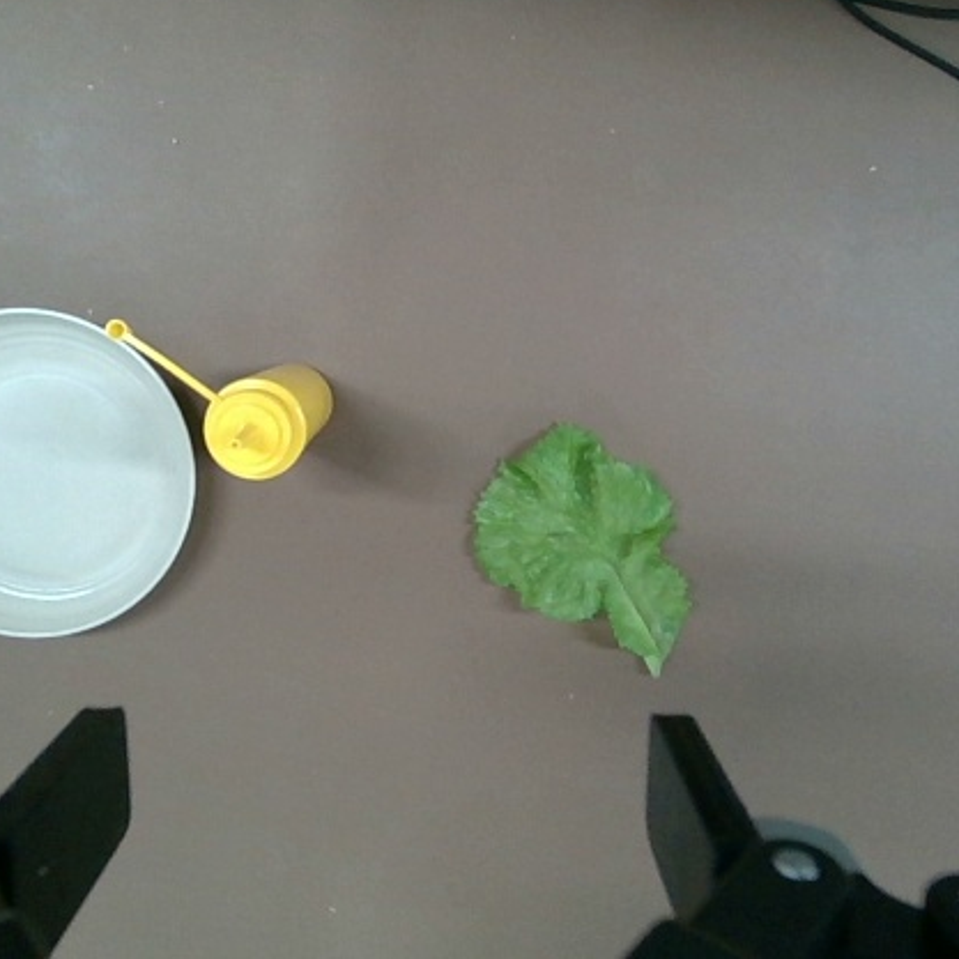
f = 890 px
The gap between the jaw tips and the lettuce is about 0.403 meters.
